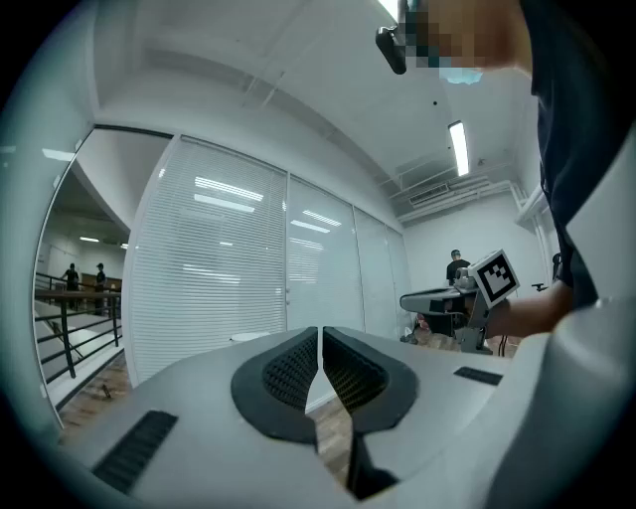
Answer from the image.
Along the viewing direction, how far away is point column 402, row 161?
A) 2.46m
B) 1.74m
A
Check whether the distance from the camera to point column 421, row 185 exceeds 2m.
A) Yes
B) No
A
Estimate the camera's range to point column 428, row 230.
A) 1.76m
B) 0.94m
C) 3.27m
C
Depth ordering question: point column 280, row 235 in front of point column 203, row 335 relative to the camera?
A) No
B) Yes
A
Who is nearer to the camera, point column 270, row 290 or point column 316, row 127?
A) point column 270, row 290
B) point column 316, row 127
A
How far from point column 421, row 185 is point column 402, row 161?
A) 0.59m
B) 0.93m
B
